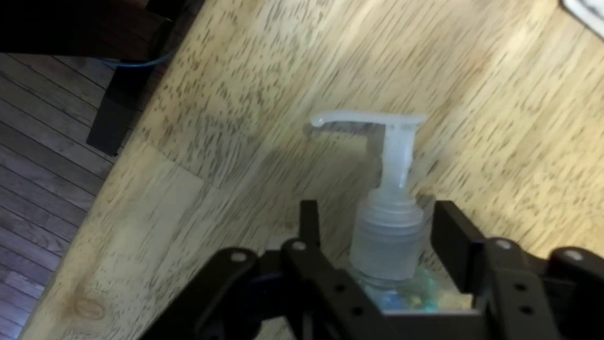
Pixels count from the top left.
Compute the depth of point 388,50 in camera coordinates. Round it.

0.16 m

Point 528,84 is how far from the camera? Round it.

0.17 m

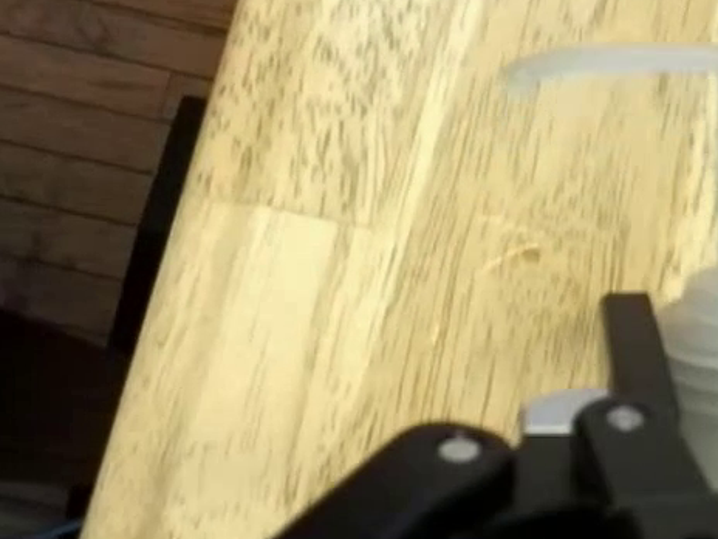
Compute the depth of point 359,358 in camera coordinates. Round it.

0.24 m

Point 73,37 is how far from the camera? Round it.

1.30 m

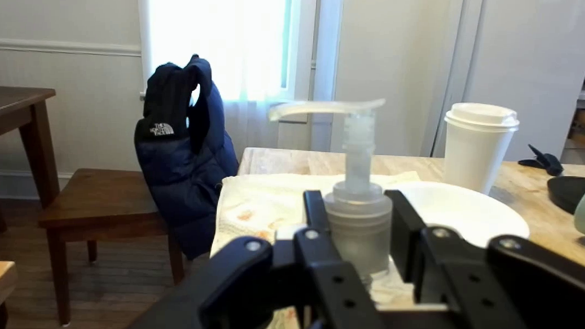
Compute the depth of point 63,327 in camera coordinates. Round it.

1.46 m

Point 132,41 is how far from the camera? Round it.

2.04 m

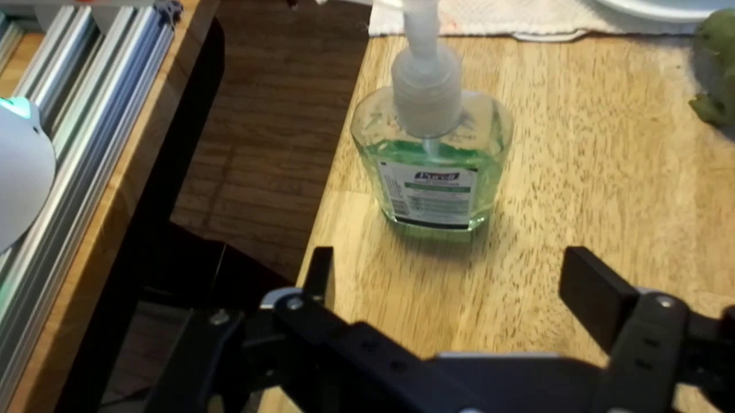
Compute the depth of point 213,159 in camera coordinates. Round it.

1.46 m

Point 630,259 is how far from the camera? Round it.

0.25 m

